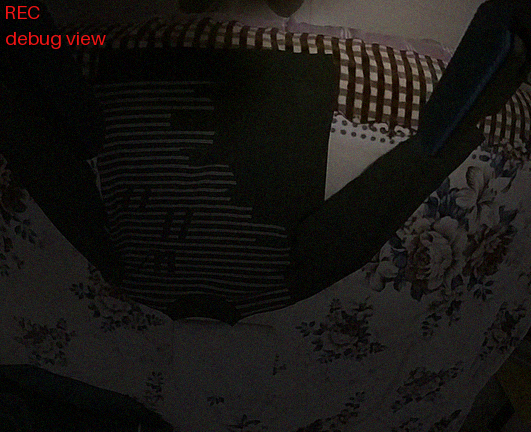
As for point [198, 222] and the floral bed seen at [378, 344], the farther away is the floral bed seen at [378, 344].
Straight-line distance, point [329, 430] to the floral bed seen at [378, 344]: 368 mm.
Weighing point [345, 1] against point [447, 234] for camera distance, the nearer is point [447, 234].
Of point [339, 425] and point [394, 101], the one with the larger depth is point [339, 425].
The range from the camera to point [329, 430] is 1033 mm.
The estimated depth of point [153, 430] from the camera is 955 mm.
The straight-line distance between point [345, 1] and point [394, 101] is 544 mm.
